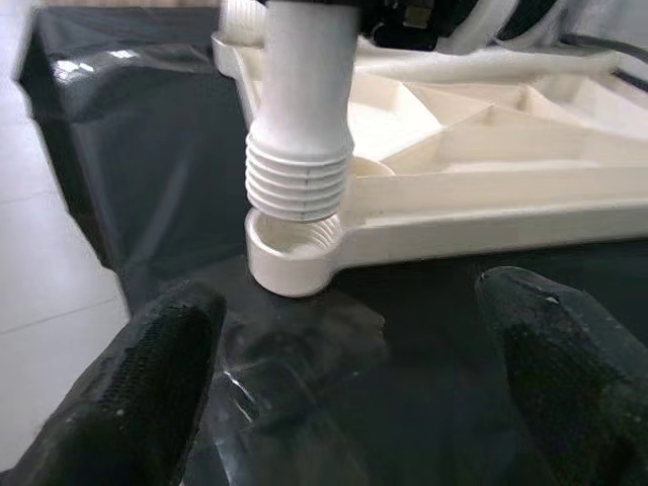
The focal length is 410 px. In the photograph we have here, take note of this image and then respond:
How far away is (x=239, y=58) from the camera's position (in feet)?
1.310

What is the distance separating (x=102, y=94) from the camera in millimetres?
373

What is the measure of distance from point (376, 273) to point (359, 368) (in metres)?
0.062

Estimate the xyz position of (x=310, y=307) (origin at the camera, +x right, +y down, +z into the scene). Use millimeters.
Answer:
(-11, 35, 226)

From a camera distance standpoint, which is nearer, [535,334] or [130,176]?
[535,334]

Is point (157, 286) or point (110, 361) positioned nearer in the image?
point (110, 361)

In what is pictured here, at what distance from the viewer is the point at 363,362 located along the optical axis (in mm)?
207

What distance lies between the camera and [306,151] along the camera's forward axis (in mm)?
178

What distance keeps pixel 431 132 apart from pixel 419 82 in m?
0.128

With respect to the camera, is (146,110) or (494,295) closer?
(494,295)

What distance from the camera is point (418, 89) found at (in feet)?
1.271

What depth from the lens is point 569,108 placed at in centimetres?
49.2

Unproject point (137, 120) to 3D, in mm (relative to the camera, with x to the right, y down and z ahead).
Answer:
(-164, -104, 345)

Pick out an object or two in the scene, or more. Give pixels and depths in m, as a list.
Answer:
- round corner socket [289,259]: 0.210 m

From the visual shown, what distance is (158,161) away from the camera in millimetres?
306

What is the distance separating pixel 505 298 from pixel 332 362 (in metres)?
0.135

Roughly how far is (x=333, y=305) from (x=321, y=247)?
3.4 centimetres

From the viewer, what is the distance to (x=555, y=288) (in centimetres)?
7.8
